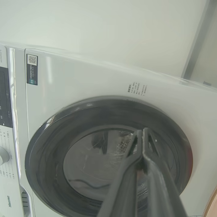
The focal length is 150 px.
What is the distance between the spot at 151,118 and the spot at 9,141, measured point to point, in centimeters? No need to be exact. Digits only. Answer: 36
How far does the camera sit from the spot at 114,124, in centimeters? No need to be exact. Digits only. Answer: 37
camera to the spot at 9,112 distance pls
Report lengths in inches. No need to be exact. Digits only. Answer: 16
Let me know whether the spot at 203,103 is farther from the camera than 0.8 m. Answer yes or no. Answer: no
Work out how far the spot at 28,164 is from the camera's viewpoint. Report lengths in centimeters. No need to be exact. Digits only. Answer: 40
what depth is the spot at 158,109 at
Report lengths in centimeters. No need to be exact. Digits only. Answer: 35
